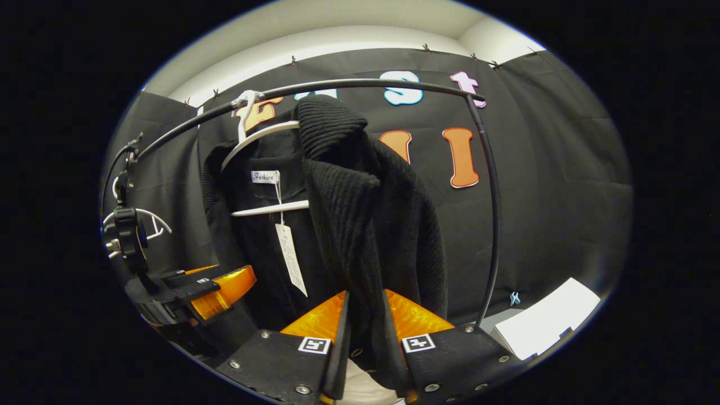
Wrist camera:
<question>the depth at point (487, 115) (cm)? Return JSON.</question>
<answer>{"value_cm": 72.0}</answer>
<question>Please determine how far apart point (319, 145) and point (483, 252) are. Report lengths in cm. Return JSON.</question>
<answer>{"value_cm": 105.1}</answer>
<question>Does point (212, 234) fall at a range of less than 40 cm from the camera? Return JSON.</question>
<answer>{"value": true}</answer>
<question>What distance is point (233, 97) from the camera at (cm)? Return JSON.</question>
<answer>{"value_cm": 67.9}</answer>
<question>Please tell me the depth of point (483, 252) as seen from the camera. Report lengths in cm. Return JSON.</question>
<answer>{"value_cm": 80.6}</answer>
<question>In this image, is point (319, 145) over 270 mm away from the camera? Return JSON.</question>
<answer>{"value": false}</answer>
